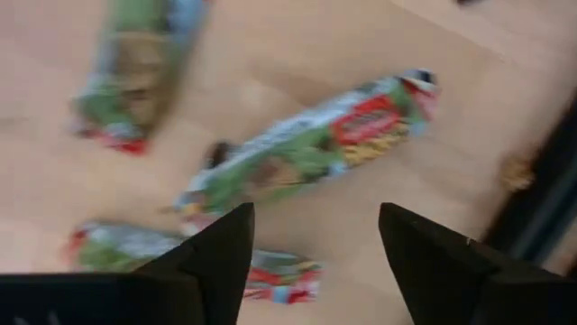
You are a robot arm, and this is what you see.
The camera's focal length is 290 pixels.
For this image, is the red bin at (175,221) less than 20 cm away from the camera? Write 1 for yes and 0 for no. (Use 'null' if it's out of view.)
null
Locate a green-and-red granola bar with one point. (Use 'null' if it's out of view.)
(310,143)
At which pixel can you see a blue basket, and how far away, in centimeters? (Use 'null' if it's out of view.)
null
